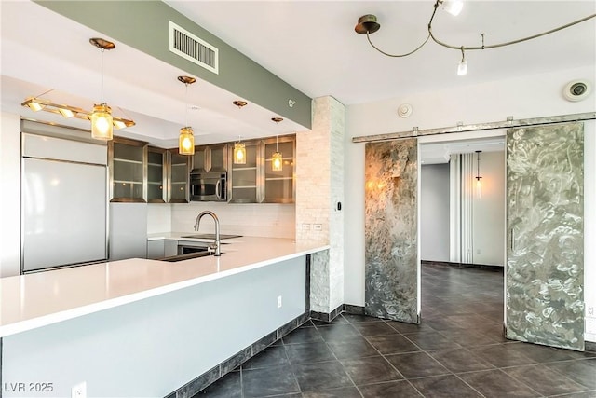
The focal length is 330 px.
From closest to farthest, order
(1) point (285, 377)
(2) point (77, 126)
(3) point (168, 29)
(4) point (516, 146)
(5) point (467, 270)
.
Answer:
(3) point (168, 29) < (1) point (285, 377) < (4) point (516, 146) < (2) point (77, 126) < (5) point (467, 270)

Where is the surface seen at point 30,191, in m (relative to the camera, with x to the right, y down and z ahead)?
(-2.85, -0.08, 3.47)

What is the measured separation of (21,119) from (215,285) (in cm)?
285

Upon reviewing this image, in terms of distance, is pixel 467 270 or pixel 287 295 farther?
pixel 467 270

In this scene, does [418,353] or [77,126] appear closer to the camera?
[418,353]

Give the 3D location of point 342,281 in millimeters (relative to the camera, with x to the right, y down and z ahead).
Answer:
(569, 1066, 4191)

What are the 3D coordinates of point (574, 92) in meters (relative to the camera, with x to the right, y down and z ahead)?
(2.61, -1.00, 3.08)

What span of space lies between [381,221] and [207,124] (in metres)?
2.41

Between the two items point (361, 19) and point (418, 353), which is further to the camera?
point (418, 353)

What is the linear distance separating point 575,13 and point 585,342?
285 centimetres

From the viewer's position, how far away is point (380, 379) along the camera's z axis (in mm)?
2582

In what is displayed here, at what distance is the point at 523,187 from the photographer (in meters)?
3.25

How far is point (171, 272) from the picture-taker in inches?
86.5

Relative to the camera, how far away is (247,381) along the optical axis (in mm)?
2531

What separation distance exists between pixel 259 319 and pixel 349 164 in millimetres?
2197

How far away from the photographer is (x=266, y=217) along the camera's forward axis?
4949mm

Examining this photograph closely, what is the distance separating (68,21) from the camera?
1.57m

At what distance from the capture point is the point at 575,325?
304cm

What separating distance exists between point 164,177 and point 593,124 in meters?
5.47

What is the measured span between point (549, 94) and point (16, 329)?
170 inches

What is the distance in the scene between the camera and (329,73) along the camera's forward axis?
315cm

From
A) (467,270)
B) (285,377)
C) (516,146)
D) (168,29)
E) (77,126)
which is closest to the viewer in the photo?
(168,29)

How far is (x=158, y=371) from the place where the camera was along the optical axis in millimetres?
2145
